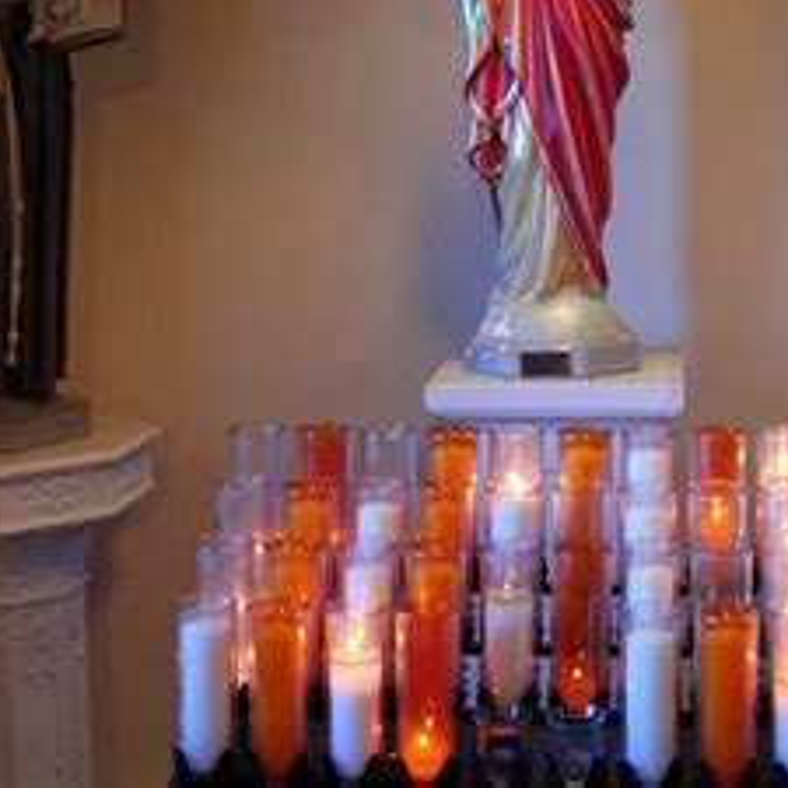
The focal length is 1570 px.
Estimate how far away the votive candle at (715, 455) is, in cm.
238.7
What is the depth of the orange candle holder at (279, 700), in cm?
181.8
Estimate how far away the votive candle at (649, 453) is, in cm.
231.6
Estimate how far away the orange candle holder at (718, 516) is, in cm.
219.5
